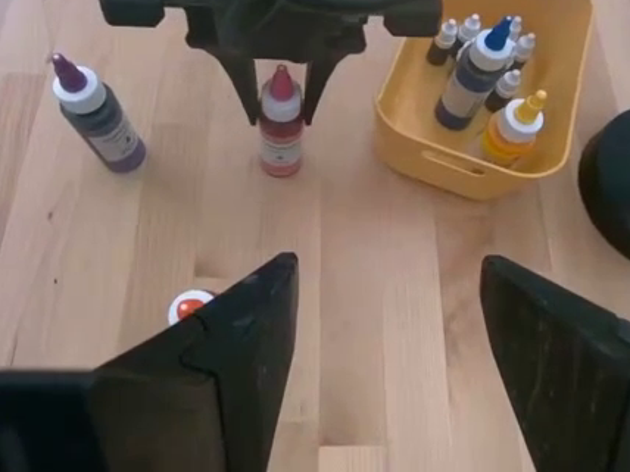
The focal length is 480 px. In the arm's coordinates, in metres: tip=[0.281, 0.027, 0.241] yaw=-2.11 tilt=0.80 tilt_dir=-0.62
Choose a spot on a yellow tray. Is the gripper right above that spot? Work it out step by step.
Yellow tray: pixel (424, 150)
Spot straight below the gripper: (330, 383)
Gap right in the image ≈ 0.061 m
Gap up in the image ≈ 0.152 m
Image right, in the arm's axes = (cos(yaw), sin(yaw)) = (cos(-2.11), sin(-2.11)) = (-0.513, -0.858)
Image up, in the arm's axes = (-sin(yaw), cos(yaw)) = (0.858, -0.513)
Move = gap right · image right + gap up · image up = 0.061 · (-0.513, -0.858) + 0.152 · (0.858, -0.513) = (0.099, -0.130) m
New position = tip + move = (0.281, 0.027) + (0.099, -0.130) = (0.380, -0.103) m
Distance to move = √(0.099² + (-0.130)²) = 0.163 m
Lined up (within 0.02 m)? 0.163 ≥ 0.02, so no
